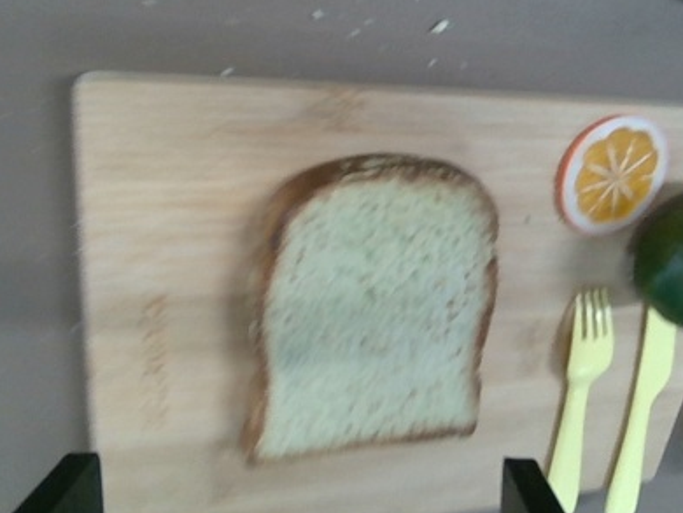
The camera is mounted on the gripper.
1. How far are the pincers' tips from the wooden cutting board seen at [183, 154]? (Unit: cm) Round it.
I estimate 14 centimetres.
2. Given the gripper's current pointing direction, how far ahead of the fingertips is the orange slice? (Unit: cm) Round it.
Around 16 centimetres forward.
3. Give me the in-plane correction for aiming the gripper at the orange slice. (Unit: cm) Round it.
The offset is 13 centimetres to the right and 7 centimetres up.
